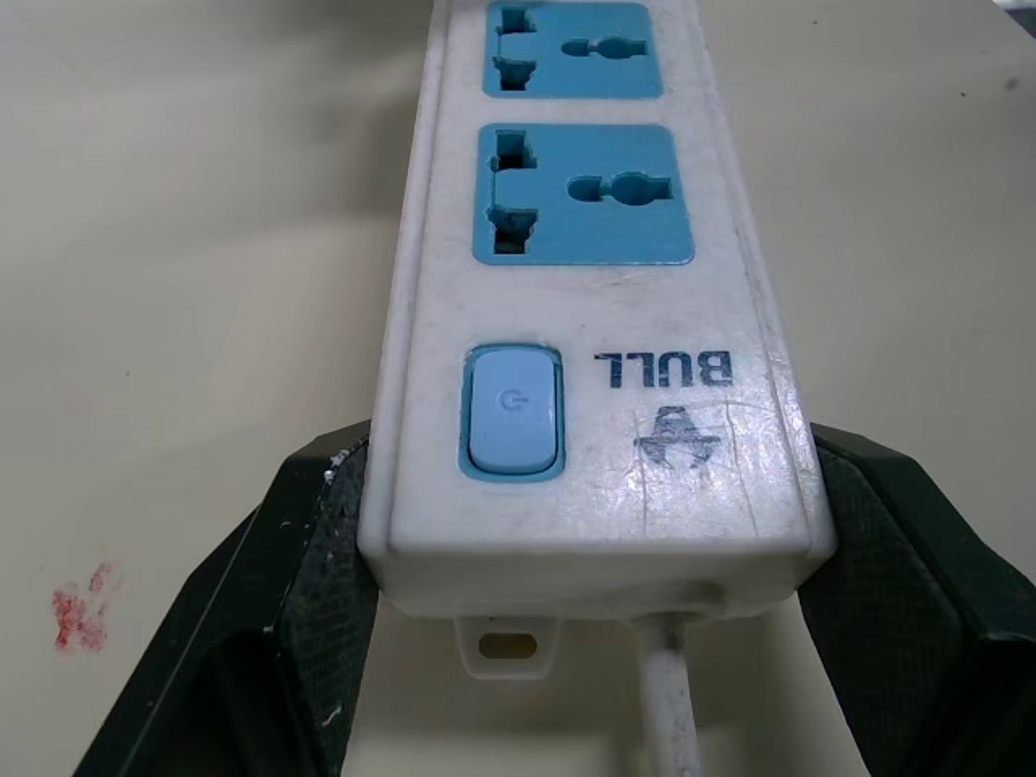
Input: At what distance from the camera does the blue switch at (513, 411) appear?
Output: roughly 7.9 centimeters
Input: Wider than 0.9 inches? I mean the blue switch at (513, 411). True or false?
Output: false
